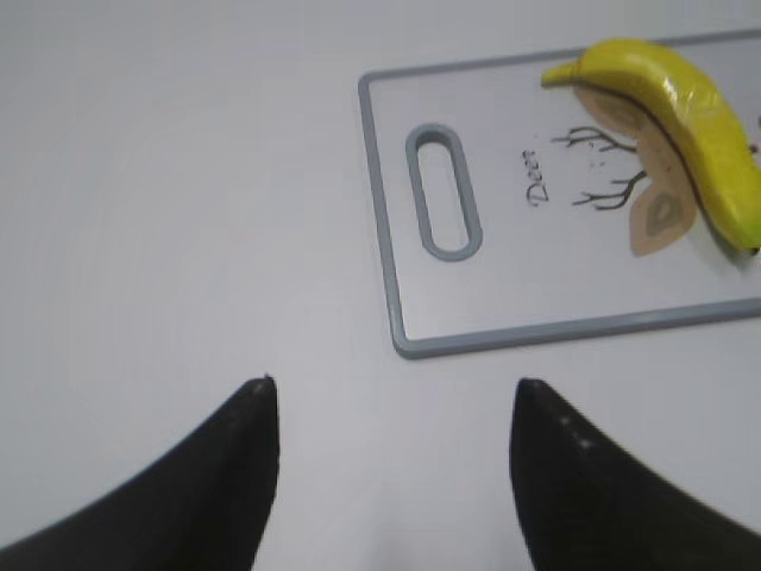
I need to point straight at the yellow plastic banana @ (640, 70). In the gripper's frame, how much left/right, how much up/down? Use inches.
right 6.8 in; up 2.3 in
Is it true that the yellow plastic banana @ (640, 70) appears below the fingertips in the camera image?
no
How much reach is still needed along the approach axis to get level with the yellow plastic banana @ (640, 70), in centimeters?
~32.5 cm
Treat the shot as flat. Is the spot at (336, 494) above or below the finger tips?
below
